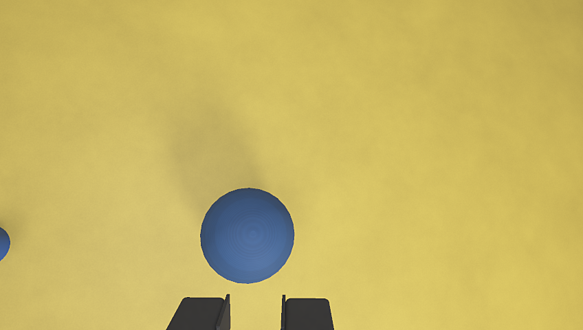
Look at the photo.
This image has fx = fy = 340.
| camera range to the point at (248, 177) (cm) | 24.5 |
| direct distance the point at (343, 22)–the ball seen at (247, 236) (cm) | 20.5 |
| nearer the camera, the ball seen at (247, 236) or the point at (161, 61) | ball seen at (247, 236) |
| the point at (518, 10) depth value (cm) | 33.8 |
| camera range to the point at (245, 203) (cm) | 18.9 |
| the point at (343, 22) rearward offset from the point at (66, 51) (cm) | 5.4 |
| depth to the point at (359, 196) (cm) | 26.0 |
